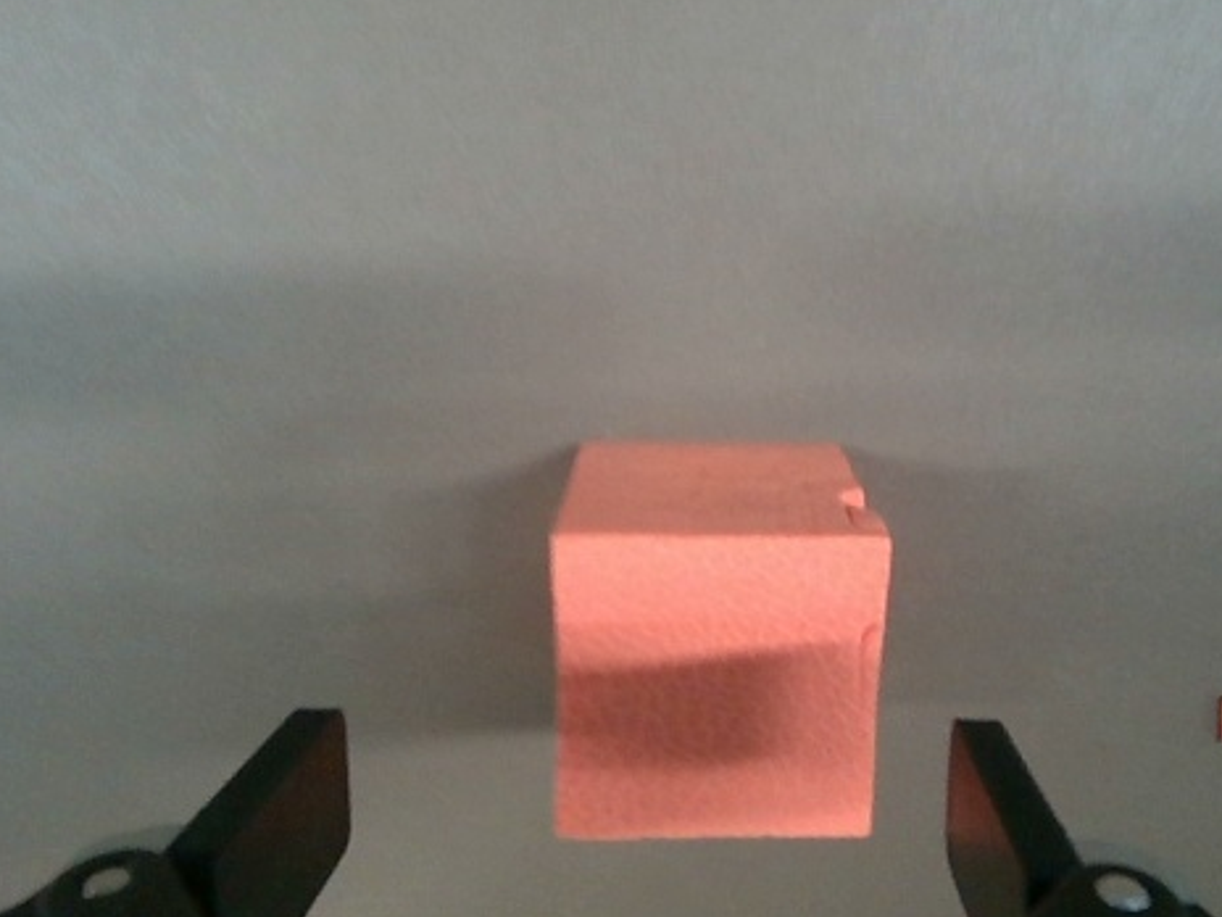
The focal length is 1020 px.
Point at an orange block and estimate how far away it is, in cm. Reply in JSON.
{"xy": [722, 644], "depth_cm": 17.6}
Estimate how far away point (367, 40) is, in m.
0.213
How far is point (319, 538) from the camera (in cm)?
23.4
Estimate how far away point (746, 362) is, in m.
0.230
